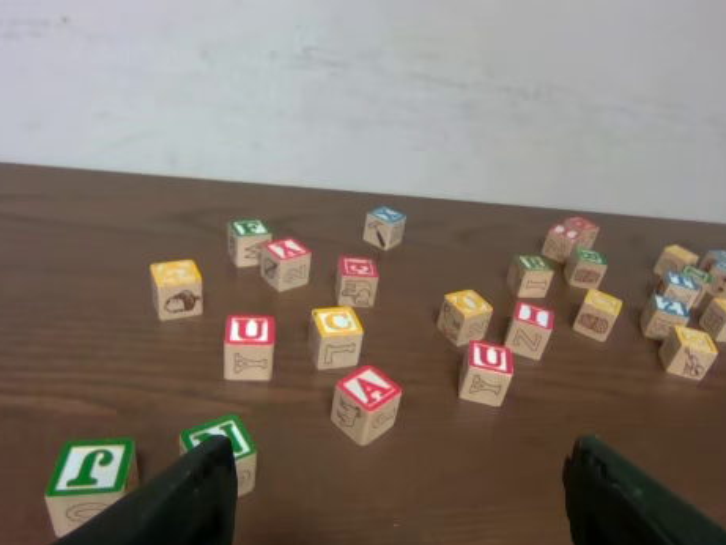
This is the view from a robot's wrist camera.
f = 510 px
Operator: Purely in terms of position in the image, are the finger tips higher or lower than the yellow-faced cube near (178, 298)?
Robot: lower
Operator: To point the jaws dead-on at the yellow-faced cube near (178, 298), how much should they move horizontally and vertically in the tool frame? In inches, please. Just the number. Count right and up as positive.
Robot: [-6.1, -3.7]
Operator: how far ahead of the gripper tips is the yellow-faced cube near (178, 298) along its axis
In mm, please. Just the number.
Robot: 247
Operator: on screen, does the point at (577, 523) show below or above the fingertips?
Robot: below
